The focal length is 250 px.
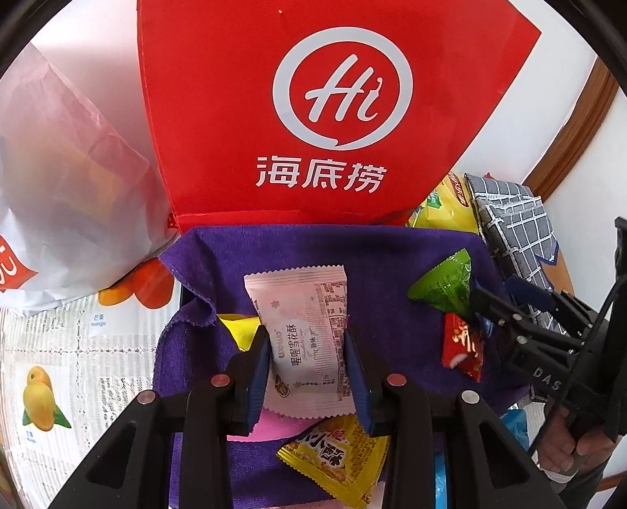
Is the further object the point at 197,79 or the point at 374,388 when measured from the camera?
the point at 197,79

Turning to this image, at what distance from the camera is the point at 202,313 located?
15.9 cm

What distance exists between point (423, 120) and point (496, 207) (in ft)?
0.858

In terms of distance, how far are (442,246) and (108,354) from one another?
34.9 cm

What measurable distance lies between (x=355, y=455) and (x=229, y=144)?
19.8 centimetres

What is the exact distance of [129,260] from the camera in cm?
17.3

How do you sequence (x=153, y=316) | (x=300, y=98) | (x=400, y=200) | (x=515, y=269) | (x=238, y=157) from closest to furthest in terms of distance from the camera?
(x=300, y=98) → (x=238, y=157) → (x=153, y=316) → (x=400, y=200) → (x=515, y=269)

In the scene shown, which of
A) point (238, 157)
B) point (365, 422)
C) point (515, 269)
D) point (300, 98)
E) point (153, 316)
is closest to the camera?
point (365, 422)

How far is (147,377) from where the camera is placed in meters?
0.145

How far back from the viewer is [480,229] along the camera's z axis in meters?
0.295

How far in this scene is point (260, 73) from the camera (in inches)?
4.01

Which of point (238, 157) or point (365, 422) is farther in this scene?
point (238, 157)

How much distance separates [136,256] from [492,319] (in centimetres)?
28.5

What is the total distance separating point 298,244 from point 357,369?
0.481ft

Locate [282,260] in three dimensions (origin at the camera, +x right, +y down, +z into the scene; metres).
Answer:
(-0.027, 0.005, 0.218)

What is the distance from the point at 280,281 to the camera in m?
0.121

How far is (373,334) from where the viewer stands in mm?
206

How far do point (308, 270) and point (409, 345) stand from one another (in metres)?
0.141

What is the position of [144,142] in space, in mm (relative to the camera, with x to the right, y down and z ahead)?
(-157, -109, 180)

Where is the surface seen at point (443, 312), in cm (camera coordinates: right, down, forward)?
(13.4, 5.8, 22.9)

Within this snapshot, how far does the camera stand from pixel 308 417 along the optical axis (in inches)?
4.33

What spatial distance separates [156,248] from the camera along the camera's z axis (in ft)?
0.650

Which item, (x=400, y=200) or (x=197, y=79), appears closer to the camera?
(x=197, y=79)
